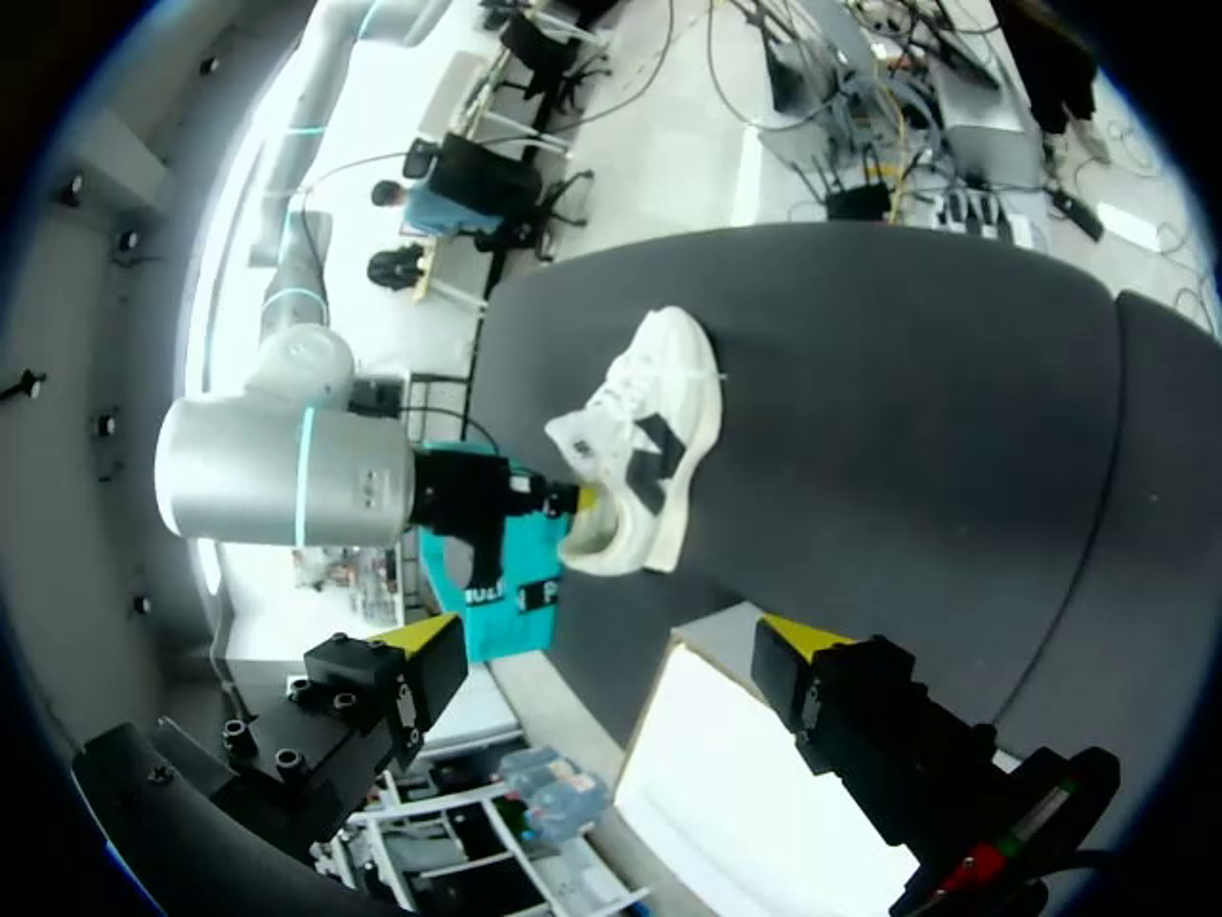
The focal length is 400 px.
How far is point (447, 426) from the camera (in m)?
3.176
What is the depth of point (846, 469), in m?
0.285
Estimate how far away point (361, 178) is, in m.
2.107
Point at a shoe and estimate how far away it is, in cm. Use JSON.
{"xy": [638, 440], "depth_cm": 37.9}
